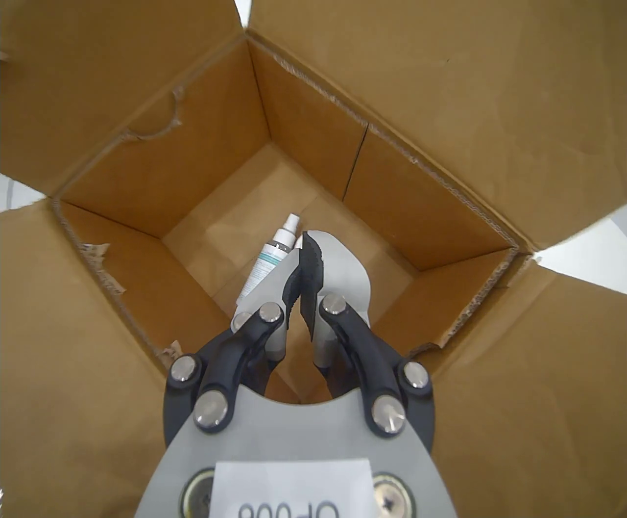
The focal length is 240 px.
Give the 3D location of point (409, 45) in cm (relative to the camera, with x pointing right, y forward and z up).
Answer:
(6.7, 14.2, 13.1)

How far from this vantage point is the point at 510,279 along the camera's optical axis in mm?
151

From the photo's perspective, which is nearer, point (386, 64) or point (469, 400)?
point (469, 400)

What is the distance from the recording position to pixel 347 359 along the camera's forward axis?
7.6cm

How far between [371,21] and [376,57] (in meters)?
0.022

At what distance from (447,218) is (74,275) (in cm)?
28.6

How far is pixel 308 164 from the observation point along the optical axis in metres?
0.320

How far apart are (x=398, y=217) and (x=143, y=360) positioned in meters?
0.249

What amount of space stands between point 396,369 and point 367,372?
0.037 ft

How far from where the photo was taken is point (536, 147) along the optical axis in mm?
127

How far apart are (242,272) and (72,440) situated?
22.3cm

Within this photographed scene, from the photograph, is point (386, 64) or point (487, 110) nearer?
point (487, 110)

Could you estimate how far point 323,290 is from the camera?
0.302 ft

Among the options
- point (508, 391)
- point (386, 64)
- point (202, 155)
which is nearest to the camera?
point (508, 391)

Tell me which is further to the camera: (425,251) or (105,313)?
(425,251)

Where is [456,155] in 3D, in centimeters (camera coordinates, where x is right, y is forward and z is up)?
(10.2, 15.4, 6.4)

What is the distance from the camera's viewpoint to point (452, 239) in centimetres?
19.9

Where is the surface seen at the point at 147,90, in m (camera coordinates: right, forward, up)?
(-0.130, 0.185, 0.131)

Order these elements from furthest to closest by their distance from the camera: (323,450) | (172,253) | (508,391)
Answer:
1. (172,253)
2. (508,391)
3. (323,450)

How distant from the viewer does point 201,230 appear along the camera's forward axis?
0.335 meters

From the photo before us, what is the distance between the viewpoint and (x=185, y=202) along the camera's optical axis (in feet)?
1.025

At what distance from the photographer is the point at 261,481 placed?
0.046 metres

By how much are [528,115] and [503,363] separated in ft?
0.473
